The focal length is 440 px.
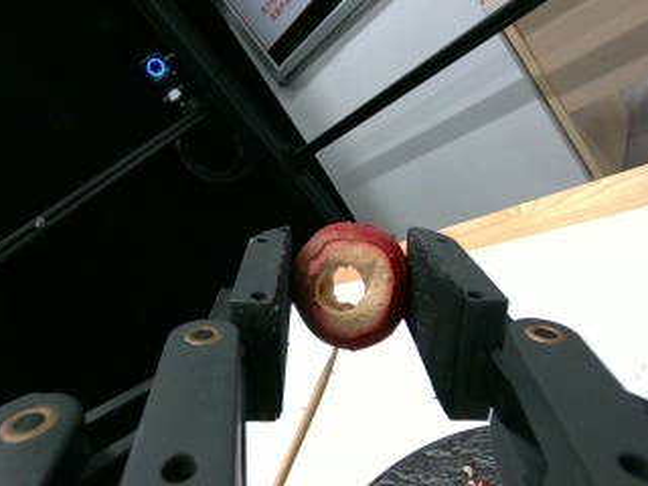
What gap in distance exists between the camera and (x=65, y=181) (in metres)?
1.191

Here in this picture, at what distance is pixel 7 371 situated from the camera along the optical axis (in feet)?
3.367

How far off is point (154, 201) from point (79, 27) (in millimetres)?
575

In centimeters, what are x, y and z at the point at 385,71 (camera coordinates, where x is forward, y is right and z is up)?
(150.7, 21.1, 58.6)

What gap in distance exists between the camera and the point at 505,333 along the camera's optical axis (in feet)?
0.241

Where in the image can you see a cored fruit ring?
[349,284]

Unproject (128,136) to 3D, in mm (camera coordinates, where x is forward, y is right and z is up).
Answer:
(1337, -601, 327)

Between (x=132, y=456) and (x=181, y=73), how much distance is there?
62.75 inches

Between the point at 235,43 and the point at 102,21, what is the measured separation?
0.431 m

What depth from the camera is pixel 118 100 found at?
52.83 inches

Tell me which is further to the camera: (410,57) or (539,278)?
(410,57)

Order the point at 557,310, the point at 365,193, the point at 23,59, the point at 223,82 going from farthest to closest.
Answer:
the point at 365,193, the point at 223,82, the point at 23,59, the point at 557,310

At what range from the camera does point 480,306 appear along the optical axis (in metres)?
0.074

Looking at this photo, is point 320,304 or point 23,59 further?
point 23,59

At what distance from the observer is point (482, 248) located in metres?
0.437

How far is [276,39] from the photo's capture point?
63.64 inches

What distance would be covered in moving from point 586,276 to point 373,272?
25.1 cm

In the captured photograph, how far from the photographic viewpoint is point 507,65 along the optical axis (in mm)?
1314
